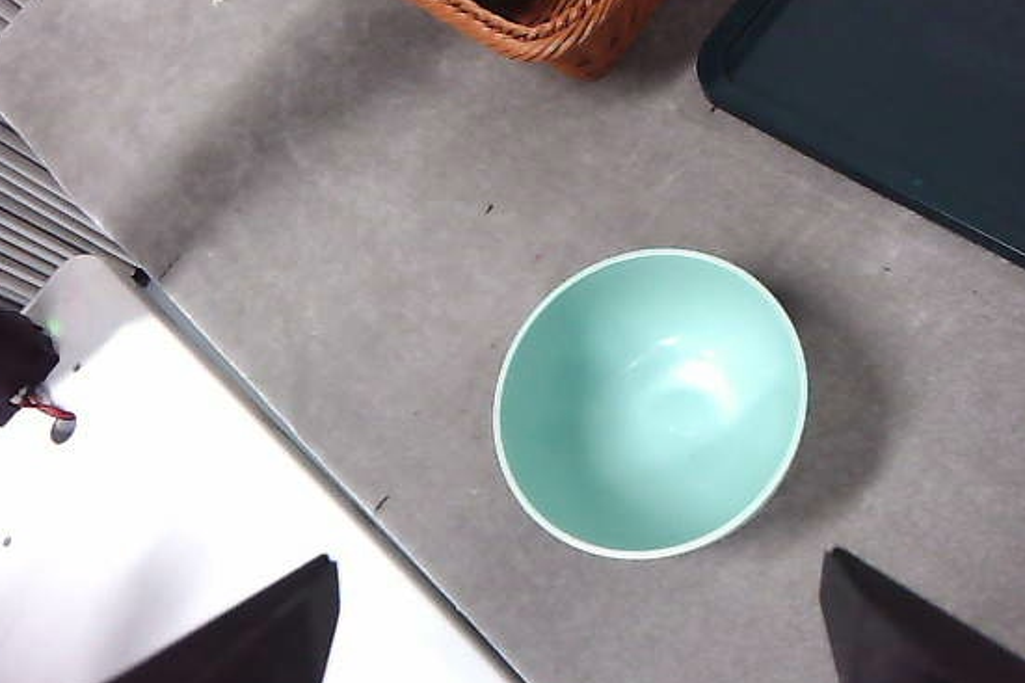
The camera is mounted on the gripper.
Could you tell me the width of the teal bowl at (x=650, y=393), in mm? Roughly 117 mm.
